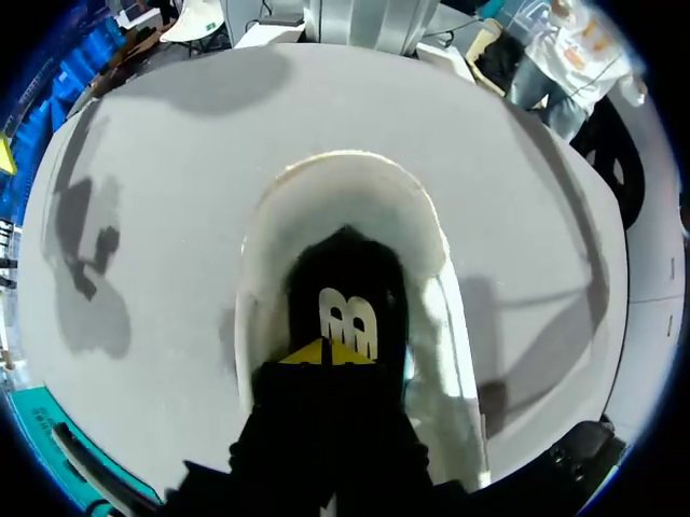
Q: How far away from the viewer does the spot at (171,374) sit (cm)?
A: 13.2
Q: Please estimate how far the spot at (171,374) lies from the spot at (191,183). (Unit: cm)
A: 16.0
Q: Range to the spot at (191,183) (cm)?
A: 15.6
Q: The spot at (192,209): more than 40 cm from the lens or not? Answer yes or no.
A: No
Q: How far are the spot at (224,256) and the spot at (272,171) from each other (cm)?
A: 7.3
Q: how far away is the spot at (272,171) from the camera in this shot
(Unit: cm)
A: 16.2
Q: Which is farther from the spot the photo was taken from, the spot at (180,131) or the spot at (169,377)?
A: spot at (180,131)
